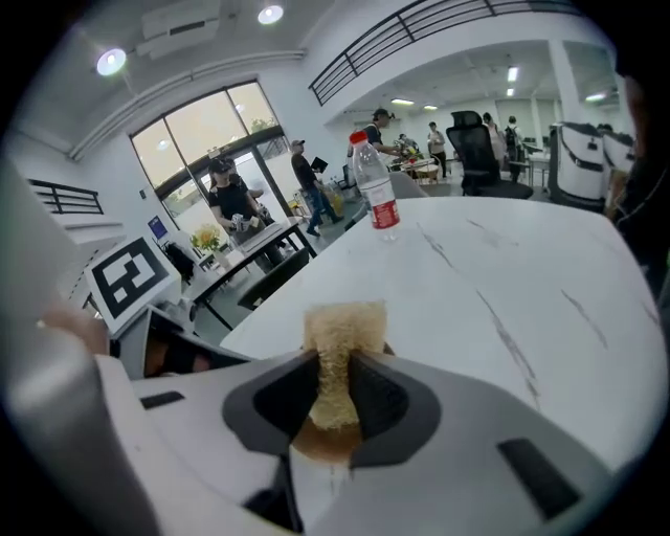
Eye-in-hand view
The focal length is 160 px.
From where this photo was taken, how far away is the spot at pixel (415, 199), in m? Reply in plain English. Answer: The spot at pixel (415, 199) sits 0.472m from the camera.
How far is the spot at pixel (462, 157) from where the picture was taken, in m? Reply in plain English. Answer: The distance from the camera to the spot at pixel (462, 157) is 1.033m.
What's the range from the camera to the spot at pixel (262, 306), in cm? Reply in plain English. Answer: The z-distance from the camera to the spot at pixel (262, 306) is 35.4cm.
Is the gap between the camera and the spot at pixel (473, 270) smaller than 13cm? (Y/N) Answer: N
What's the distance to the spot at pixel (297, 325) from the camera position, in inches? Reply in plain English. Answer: The estimated depth of the spot at pixel (297, 325) from the camera is 10.3in.
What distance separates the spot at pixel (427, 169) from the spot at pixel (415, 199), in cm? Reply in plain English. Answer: As the crow flies, the spot at pixel (427, 169) to the spot at pixel (415, 199) is 243.6cm.
